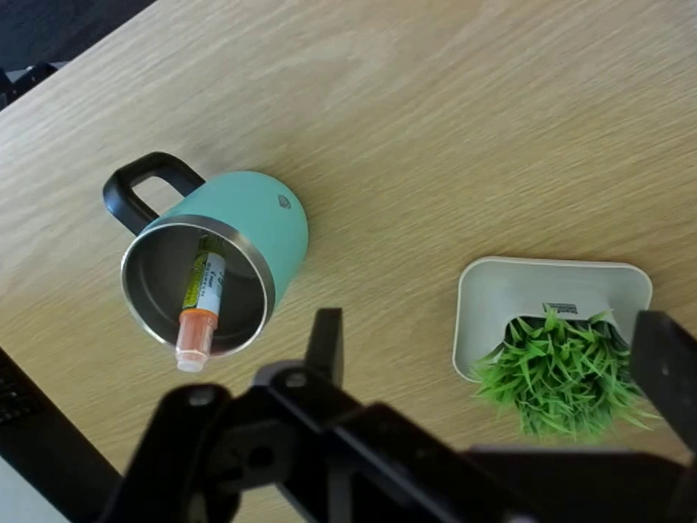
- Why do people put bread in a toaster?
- People toast bread to make it warm, brown and crisp.
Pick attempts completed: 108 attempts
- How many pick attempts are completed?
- 108 attempts have been completed.
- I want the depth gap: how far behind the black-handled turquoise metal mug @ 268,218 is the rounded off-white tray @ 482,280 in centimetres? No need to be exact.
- 7 centimetres.
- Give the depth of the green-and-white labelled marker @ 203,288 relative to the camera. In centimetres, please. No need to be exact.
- 33 centimetres.
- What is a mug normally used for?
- A mug is normally used for holding drinks such as coffee or tea.
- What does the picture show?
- A turquoise mug lies on its side with a marker in its opening, near a grassy green plant and a pale tray-like item on a wood-grained surface.
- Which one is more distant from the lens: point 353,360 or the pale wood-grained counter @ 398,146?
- Point 353,360.
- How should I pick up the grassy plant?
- Hold it gently by its base so the leaves don't get bent or pulled.
